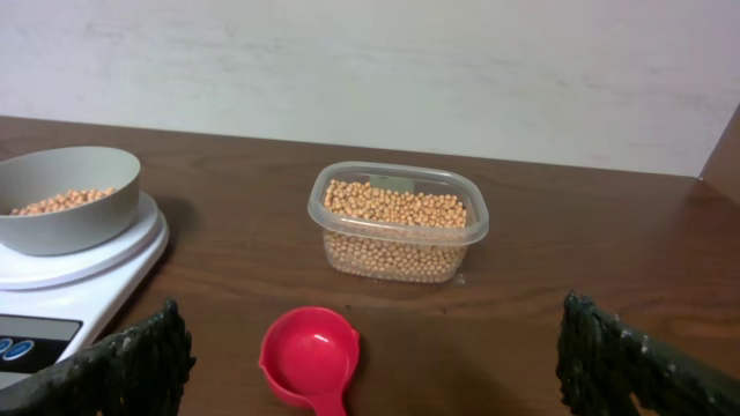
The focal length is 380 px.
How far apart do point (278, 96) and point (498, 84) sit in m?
0.338

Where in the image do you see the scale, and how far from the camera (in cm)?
[81,290], 28.5 cm

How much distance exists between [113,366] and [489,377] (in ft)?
0.854

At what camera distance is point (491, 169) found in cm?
59.0

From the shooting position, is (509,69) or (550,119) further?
(550,119)

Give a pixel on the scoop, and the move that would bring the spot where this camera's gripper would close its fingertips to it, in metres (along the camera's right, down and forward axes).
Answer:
[306, 358], offset (-0.041, 0.072, 0.166)

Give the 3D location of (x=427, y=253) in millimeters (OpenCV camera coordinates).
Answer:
(51, 40, 318)

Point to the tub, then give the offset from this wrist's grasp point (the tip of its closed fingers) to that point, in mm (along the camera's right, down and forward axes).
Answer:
(399, 225), offset (27, -19, 207)

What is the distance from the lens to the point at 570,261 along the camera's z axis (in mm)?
398

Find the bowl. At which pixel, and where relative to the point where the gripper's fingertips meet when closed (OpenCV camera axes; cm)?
(64, 220), offset (-21.5, -2.5, 16.9)

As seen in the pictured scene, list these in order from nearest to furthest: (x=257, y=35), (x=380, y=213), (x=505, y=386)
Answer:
1. (x=505, y=386)
2. (x=380, y=213)
3. (x=257, y=35)

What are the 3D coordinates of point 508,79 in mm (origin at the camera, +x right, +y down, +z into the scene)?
(214, -192, 565)

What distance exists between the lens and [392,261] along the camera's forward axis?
1.077ft

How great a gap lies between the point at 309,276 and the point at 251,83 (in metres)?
0.354

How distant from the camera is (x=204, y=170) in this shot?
509mm

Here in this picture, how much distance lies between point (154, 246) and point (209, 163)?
22.0cm

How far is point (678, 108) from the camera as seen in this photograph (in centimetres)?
58.6

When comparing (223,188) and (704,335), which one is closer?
(704,335)

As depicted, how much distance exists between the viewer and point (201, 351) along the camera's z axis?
0.273 m

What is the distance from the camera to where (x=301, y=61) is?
55.1cm

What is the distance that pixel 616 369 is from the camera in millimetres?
69
